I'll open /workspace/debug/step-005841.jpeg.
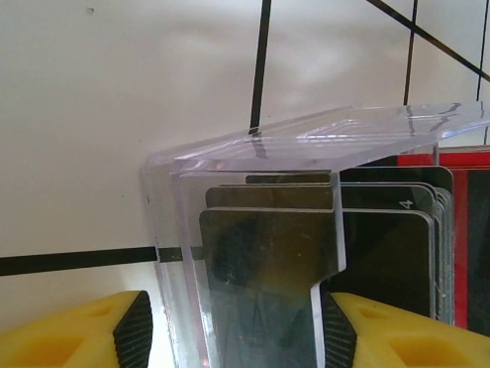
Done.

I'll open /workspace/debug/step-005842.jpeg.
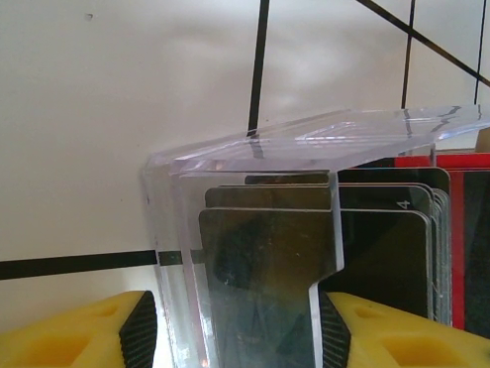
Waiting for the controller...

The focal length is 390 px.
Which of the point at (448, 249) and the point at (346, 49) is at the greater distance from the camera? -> point at (346, 49)
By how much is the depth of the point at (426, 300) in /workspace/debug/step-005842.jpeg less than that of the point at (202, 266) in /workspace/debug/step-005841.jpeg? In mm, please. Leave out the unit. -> 21
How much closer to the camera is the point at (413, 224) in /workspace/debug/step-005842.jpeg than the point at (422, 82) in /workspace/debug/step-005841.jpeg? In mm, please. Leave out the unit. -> 119
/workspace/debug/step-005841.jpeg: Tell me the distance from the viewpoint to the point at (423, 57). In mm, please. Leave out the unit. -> 200
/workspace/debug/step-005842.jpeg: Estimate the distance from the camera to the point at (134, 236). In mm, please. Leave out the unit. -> 101
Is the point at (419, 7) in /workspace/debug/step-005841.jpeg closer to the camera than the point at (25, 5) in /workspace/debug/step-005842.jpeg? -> Nope.
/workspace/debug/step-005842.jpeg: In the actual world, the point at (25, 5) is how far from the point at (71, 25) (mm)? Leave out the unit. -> 10
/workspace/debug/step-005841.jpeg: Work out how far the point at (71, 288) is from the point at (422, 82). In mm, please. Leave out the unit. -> 188
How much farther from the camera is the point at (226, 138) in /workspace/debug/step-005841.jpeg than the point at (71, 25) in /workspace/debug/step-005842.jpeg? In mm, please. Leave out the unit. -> 32
